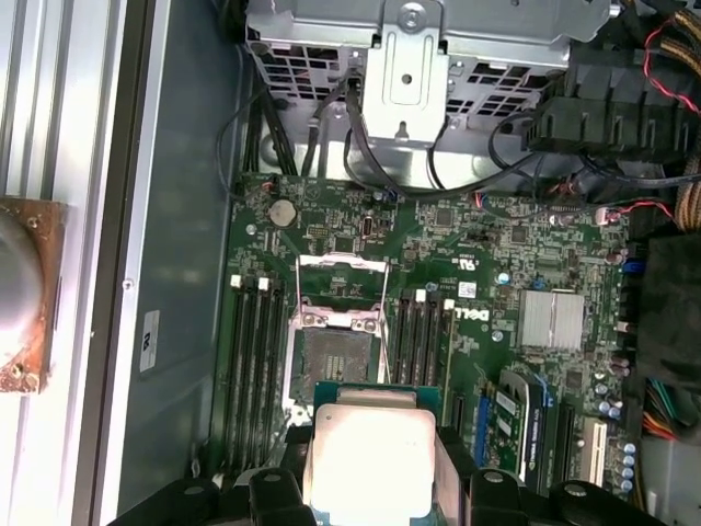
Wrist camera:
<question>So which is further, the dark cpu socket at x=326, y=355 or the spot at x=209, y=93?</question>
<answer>The dark cpu socket at x=326, y=355.</answer>
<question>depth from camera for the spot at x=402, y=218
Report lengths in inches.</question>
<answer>13.1 inches.</answer>
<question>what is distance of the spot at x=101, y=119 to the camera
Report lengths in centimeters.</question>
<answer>35.7 centimeters.</answer>
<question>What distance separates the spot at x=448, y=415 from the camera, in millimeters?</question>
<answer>328 millimeters.</answer>
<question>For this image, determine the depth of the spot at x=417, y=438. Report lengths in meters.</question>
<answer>0.150 meters.</answer>
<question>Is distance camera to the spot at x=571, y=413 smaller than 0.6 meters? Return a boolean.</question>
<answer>True</answer>
